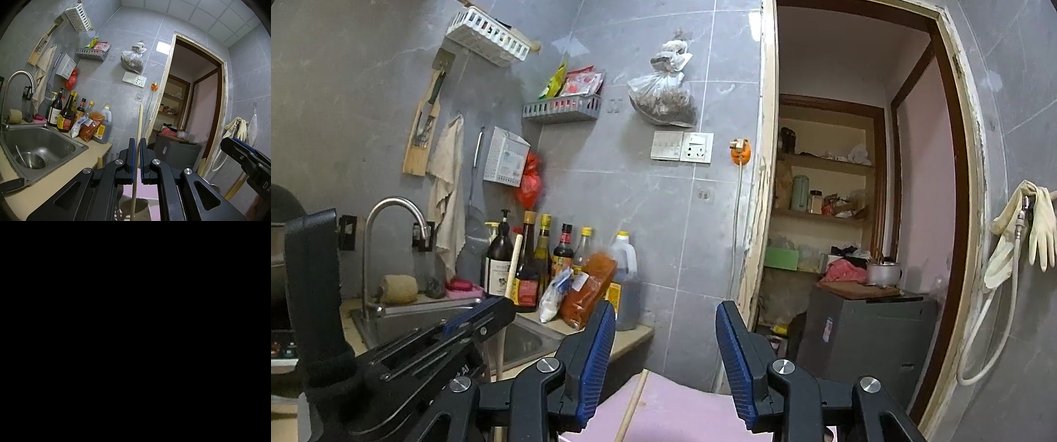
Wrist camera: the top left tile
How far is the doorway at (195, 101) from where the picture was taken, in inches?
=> Approximately 69.2 inches.
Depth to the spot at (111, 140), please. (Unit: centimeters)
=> Approximately 73.5 centimeters.
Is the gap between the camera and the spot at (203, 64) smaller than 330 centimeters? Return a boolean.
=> True
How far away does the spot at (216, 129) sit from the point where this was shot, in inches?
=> Approximately 32.5 inches.
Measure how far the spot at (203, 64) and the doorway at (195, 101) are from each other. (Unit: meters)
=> Approximately 0.773 meters.
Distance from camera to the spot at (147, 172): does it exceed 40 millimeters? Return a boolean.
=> True
